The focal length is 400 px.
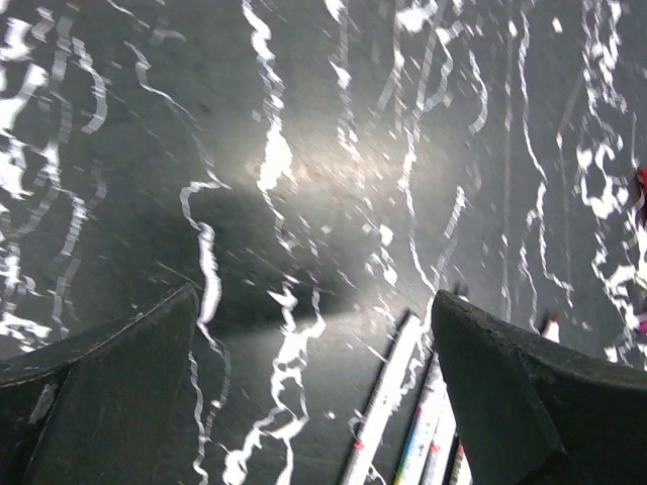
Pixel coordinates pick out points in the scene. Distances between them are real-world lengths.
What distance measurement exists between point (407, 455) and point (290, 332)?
3.73 inches

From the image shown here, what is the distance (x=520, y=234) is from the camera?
0.22 m

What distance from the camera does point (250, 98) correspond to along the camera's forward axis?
18.9cm

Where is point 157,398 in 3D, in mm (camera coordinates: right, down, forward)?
(-47, 45, 115)

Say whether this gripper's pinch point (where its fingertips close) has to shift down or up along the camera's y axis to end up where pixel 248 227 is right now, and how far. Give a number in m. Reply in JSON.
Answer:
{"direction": "up", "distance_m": 0.027}

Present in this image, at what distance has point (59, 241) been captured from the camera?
18.2cm

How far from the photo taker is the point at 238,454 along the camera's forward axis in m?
0.21

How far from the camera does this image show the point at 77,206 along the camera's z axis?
18.2cm

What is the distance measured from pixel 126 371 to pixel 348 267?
128 millimetres

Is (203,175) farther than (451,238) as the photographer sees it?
No

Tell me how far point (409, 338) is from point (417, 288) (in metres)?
0.03

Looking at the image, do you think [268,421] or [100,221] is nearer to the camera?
[100,221]

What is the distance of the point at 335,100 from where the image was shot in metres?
0.20

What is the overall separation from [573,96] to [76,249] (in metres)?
0.27

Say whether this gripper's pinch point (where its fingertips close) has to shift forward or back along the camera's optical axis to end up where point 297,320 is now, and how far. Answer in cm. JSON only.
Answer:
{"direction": "forward", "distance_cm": 5.5}

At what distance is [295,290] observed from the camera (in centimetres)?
20.3

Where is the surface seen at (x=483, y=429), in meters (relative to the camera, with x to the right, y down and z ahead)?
(0.043, 0.048, 0.101)

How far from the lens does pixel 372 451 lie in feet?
0.70

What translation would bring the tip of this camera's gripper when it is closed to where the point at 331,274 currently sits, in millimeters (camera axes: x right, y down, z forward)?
(9, -4, 56)

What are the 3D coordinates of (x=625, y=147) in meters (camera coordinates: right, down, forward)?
(0.178, -0.056, 0.226)

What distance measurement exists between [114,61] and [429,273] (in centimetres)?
18.5

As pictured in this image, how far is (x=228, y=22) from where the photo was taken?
18.4 cm

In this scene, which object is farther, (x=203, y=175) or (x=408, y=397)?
(x=408, y=397)

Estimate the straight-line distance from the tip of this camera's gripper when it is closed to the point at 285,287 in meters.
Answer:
0.05

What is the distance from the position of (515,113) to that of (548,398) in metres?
0.18
